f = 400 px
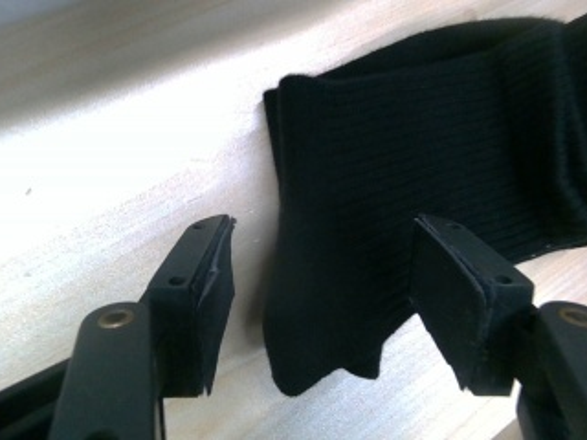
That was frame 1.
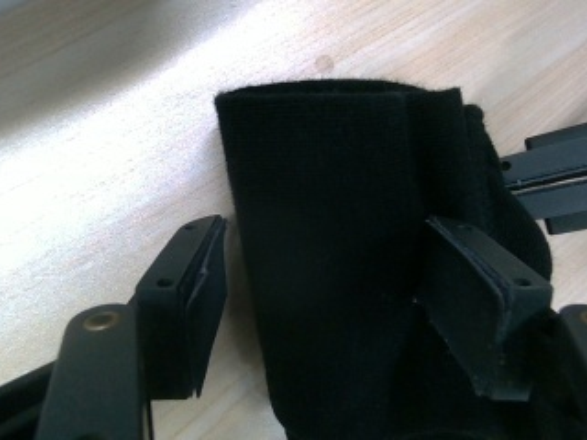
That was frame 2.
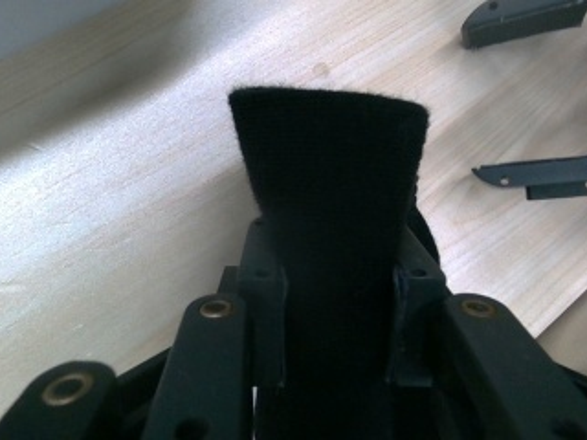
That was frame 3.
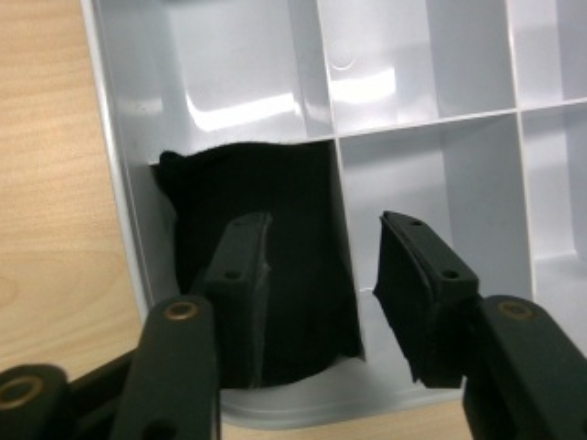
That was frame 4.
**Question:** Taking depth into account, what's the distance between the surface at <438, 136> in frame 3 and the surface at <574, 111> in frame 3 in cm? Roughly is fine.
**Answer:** About 8 centimetres, straight-line.

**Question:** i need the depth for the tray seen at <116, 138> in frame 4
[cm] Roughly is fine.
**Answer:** Roughly 10 centimetres.

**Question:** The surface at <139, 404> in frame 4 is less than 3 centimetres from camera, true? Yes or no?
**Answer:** no

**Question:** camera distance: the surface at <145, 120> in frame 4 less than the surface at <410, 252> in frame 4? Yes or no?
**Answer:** no

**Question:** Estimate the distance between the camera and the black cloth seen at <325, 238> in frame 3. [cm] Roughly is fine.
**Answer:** Roughly 8 centimetres.

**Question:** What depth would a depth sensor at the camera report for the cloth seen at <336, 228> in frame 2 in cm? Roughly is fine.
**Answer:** It's about 9 centimetres away.

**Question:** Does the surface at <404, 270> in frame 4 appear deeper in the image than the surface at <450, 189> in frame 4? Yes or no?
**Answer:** no

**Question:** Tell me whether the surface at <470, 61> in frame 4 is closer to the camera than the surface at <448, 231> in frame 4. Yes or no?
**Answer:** yes

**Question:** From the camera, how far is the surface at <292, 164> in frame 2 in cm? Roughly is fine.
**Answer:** 8 centimetres, roughly.

